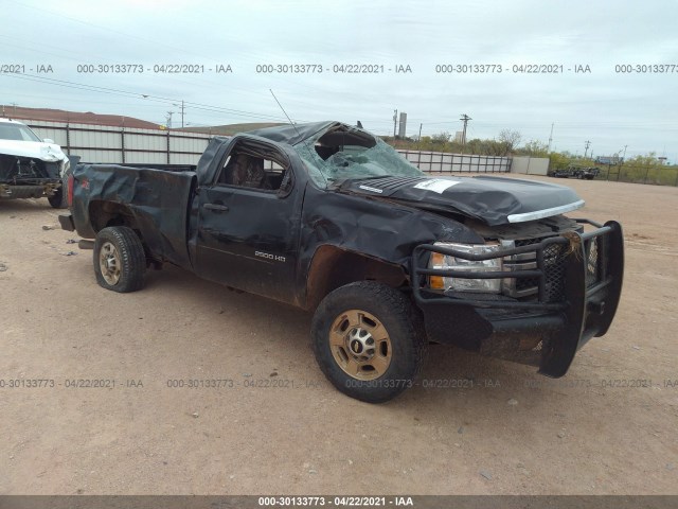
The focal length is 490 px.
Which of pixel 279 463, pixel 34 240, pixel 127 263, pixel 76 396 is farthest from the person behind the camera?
pixel 34 240

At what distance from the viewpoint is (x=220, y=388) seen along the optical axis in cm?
350

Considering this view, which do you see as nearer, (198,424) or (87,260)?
(198,424)

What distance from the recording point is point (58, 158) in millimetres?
11164

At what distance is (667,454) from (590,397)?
684mm

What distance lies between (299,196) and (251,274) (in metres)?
0.82

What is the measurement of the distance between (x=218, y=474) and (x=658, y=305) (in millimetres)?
5558

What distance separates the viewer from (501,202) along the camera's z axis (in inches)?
119

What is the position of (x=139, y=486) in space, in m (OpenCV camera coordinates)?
(-1.02, 1.18, 2.49)

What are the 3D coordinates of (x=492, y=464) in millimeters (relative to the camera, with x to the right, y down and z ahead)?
(879, 1208, 2799)

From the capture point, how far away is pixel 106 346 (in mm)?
4098

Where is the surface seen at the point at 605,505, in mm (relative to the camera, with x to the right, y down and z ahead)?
(1378, 1296, 2520)

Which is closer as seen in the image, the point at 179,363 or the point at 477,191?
the point at 477,191

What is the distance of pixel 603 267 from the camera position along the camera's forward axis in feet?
11.7

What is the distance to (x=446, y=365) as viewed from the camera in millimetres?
4000

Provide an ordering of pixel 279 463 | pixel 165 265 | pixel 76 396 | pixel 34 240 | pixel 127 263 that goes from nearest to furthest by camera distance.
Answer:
pixel 279 463
pixel 76 396
pixel 127 263
pixel 165 265
pixel 34 240

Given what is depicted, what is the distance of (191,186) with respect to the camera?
4508 millimetres

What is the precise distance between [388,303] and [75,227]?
457 centimetres

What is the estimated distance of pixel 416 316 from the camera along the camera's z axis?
10.4 ft

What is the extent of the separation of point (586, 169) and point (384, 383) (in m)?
61.6

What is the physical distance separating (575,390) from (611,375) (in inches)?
18.5

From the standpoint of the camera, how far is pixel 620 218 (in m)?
16.0
